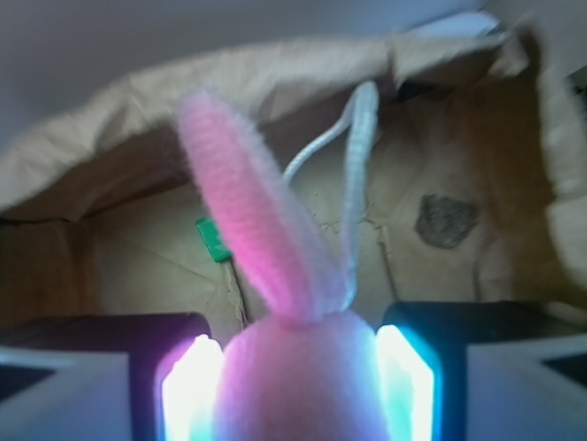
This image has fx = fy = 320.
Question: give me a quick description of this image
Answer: A gripper's wrist view of a fuzzy pink item with a pale cord, above a brown paper or cardboard container with a small green piece and a dark grey patch in it.

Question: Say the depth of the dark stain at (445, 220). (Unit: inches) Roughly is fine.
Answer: It's 8 in away.

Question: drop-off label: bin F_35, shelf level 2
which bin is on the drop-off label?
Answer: The label says bin F_35.

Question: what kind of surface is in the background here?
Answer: It's the creased brown inside of what looks like a cardboard or paper container.

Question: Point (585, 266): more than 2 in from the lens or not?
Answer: yep

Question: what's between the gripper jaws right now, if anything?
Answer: a fuzzy, pink-lit soft item

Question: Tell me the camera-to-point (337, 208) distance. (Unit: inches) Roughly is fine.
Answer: That's 9 in.

